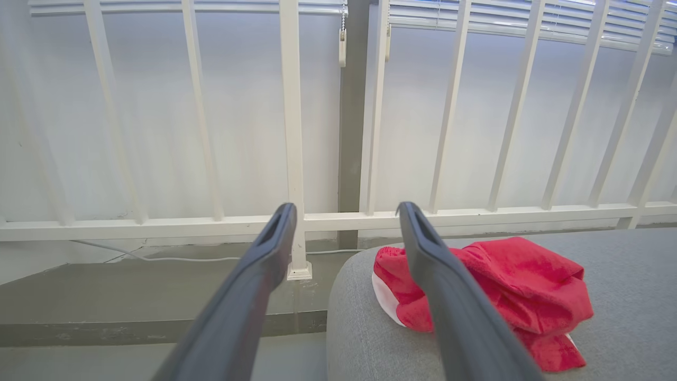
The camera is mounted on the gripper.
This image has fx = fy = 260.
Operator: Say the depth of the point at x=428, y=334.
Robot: The point at x=428, y=334 lies at roughly 27.5 cm from the camera.
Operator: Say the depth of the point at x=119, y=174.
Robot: The point at x=119, y=174 lies at roughly 83.4 cm from the camera.
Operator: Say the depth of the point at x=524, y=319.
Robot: The point at x=524, y=319 lies at roughly 20.7 cm from the camera.
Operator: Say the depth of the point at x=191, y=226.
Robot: The point at x=191, y=226 lies at roughly 67.1 cm from the camera.
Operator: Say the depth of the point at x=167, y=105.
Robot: The point at x=167, y=105 lies at roughly 80.0 cm from the camera.
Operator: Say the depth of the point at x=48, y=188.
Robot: The point at x=48, y=188 lies at roughly 60.0 cm from the camera.
